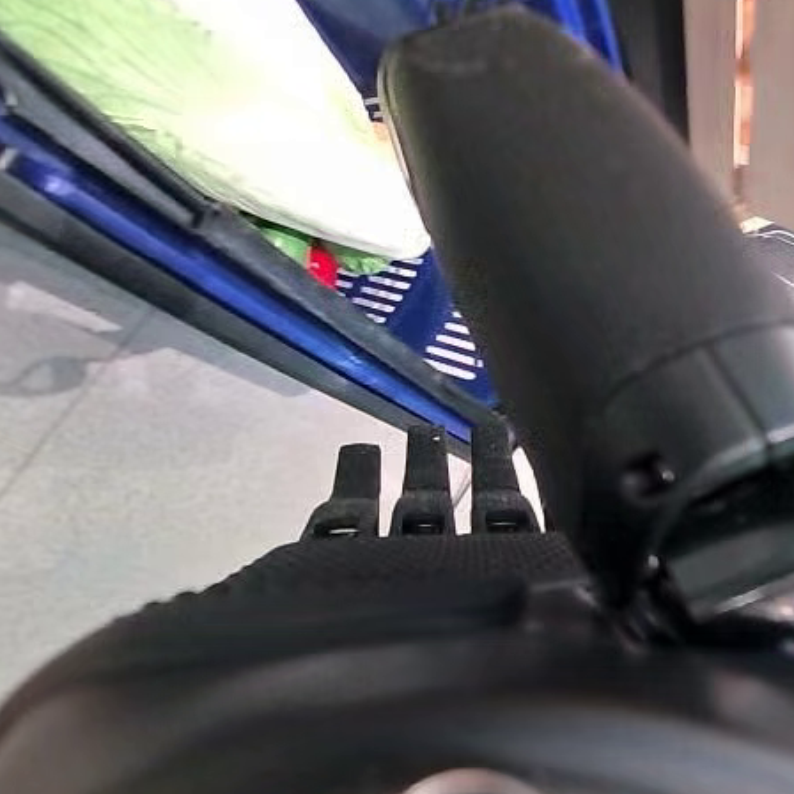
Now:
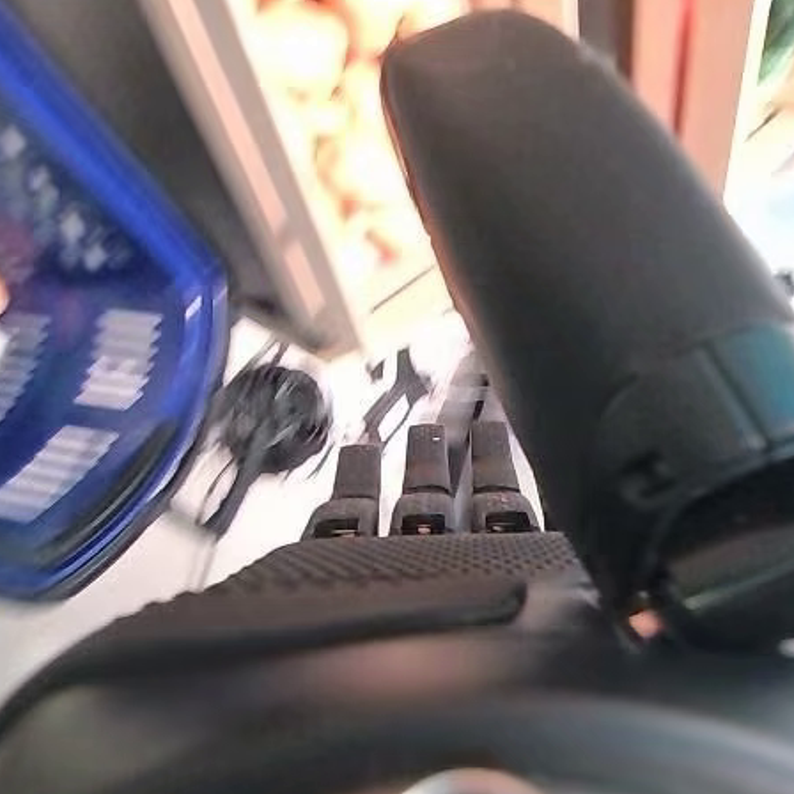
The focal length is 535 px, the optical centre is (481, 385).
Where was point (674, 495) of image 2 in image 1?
on the gripper
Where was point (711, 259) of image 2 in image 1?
on the gripper
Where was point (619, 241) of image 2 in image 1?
on the gripper
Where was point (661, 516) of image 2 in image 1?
on the gripper
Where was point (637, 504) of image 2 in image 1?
on the gripper
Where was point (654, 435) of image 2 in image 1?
on the gripper
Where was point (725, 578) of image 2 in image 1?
on the gripper
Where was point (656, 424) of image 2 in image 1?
on the gripper
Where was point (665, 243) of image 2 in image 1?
on the gripper
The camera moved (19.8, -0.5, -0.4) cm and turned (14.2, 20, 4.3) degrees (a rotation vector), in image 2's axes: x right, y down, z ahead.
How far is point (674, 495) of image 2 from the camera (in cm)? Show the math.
Same point in image 1: it moves with the camera, so can't triangulate
Estimated depth ≈ 5.1 cm
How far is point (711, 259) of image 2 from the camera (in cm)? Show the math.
Same point in image 1: it moves with the camera, so can't triangulate
Estimated depth ≈ 5.7 cm
